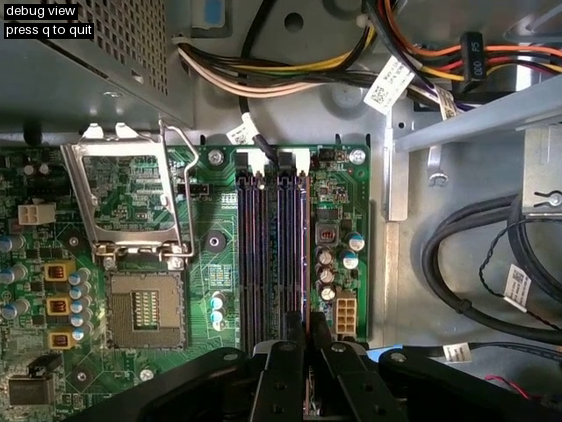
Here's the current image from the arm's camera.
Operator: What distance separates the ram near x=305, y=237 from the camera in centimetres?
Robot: 17 cm
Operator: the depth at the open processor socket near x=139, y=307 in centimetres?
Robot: 18 cm
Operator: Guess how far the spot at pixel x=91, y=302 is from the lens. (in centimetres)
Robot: 18 cm
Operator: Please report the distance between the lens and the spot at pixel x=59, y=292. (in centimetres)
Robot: 18 cm
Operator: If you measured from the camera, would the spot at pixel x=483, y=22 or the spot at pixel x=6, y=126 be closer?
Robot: The spot at pixel x=483, y=22
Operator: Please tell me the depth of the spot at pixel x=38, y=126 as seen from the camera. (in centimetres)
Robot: 17 cm
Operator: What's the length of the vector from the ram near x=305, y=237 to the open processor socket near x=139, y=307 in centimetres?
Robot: 10 cm
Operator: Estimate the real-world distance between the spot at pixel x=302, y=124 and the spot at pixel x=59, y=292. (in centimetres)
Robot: 16 cm
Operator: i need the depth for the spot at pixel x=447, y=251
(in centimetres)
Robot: 20 cm
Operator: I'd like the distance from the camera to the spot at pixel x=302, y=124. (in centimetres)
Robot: 19 cm
